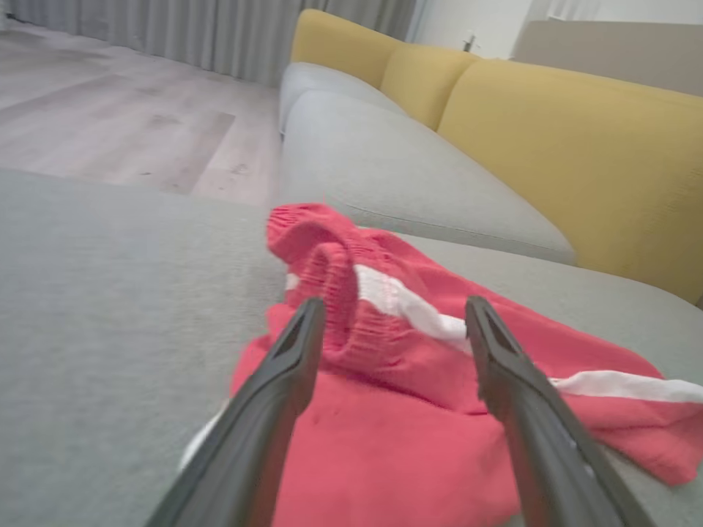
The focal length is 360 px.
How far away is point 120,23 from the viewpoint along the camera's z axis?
9.583ft

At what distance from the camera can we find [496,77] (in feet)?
3.889

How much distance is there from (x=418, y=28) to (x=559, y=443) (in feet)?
11.619

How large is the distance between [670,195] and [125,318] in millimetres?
813

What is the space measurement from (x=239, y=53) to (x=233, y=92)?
73.5 cm

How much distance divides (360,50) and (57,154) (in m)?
1.938

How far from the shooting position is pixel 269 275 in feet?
0.851

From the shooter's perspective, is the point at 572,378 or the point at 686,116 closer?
the point at 572,378

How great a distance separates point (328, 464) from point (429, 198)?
53.2 cm

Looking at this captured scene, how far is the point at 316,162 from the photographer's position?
2.257 feet

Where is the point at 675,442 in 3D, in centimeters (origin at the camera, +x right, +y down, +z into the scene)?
(19.4, 10.8, 18.4)

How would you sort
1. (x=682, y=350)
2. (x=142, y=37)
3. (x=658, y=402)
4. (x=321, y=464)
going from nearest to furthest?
(x=321, y=464) → (x=658, y=402) → (x=682, y=350) → (x=142, y=37)

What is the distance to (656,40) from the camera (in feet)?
3.077

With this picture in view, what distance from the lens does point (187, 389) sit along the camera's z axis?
0.556 feet

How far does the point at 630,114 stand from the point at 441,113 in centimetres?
98.4

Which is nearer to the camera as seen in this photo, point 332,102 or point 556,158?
point 556,158

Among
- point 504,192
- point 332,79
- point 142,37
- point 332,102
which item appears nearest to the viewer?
point 504,192

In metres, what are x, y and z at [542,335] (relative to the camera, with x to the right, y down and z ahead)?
(0.126, 0.048, 0.222)

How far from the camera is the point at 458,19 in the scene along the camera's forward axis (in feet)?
7.328

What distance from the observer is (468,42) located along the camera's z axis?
2.065 meters

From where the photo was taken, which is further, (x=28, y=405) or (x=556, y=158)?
(x=556, y=158)

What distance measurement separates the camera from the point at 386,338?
0.180m

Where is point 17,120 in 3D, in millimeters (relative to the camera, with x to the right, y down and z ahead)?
(-1128, -485, 1303)
